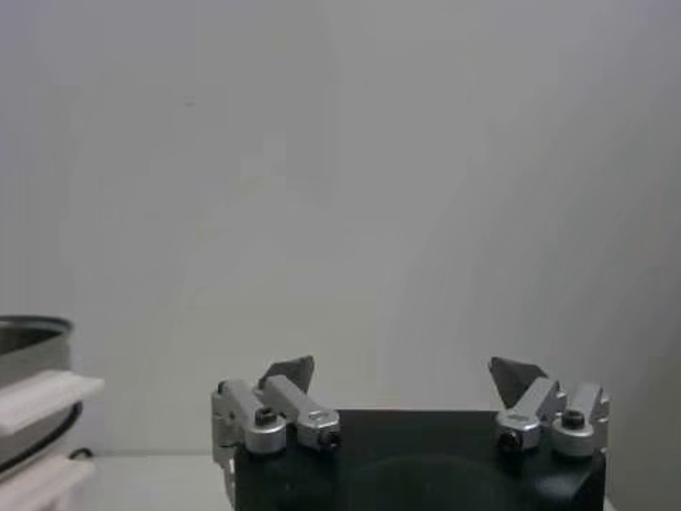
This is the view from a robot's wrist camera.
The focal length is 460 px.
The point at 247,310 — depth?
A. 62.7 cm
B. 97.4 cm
A
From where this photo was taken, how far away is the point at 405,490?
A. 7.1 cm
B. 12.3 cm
B
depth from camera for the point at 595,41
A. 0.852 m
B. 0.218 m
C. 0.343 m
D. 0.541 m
D
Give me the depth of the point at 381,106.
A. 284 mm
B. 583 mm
B
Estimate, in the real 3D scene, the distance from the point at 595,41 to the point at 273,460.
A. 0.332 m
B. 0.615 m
B
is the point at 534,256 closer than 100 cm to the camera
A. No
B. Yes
B
